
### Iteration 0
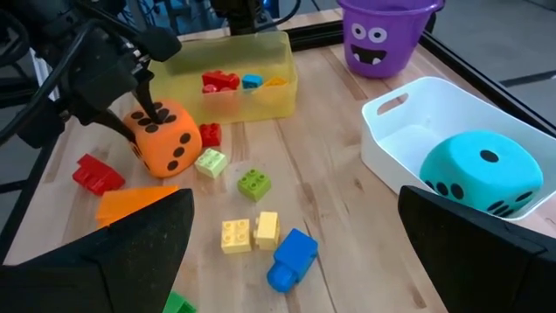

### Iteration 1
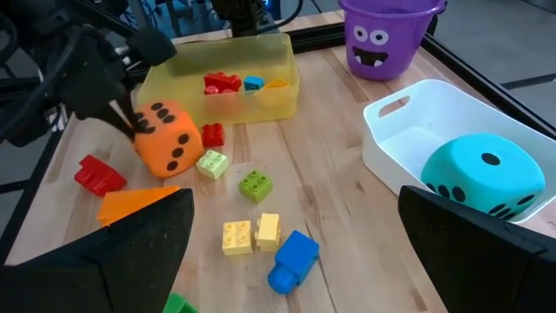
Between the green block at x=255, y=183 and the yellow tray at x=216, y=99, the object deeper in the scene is the yellow tray.
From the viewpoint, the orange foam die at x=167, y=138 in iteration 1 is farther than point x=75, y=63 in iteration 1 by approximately 11.3 cm.
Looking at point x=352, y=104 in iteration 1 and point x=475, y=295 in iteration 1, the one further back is point x=352, y=104 in iteration 1.
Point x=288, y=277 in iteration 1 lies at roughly 27.9 cm from the camera.
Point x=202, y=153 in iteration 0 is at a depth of 40.7 cm.
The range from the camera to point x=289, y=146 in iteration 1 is 43.5 cm.
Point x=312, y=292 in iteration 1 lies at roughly 29.3 cm from the camera.
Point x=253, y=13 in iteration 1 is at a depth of 53.9 cm.
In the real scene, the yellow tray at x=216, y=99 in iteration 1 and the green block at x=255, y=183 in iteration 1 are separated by 15.2 cm, point to point.
